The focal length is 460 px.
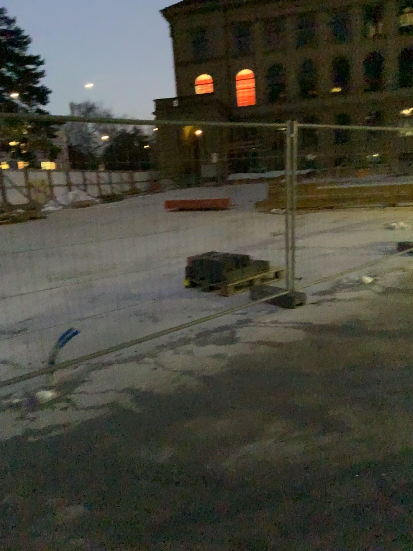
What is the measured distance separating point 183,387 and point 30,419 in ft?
3.36

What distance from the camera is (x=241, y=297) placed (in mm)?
4570

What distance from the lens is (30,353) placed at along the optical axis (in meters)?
3.95

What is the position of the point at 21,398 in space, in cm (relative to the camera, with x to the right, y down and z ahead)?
(-129, 90, 318)

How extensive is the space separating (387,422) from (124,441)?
5.11 feet

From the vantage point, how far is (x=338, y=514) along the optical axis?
2.02 m

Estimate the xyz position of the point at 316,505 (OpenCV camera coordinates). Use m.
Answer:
(0.50, 1.08, 2.07)

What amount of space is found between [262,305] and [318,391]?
1707 millimetres

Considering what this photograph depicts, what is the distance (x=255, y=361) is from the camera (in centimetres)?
363

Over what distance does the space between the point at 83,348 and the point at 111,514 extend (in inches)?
79.5

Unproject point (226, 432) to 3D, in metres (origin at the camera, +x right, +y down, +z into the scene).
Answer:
(0.12, 0.96, 2.67)

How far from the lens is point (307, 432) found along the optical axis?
2.64 m

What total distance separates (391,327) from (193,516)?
2863 mm

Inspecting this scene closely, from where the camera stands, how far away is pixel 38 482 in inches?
91.7

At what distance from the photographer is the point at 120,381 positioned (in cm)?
339

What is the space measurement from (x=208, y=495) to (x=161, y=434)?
0.60 m

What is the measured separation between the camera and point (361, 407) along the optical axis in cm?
289

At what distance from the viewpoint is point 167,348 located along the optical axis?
3920 millimetres
